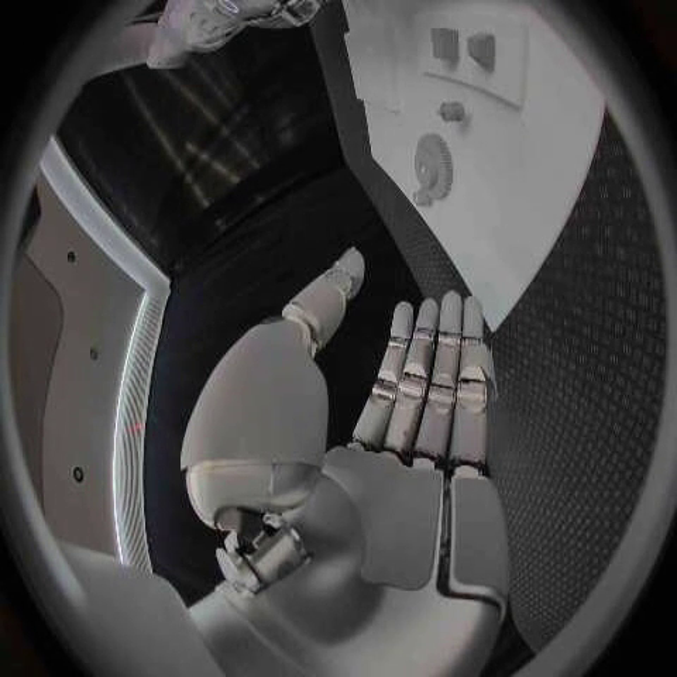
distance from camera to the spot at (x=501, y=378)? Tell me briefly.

About 18.2 cm from the camera.

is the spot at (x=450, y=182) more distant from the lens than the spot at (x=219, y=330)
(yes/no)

No.

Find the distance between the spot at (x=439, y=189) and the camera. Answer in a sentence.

It's 17.6 cm away.

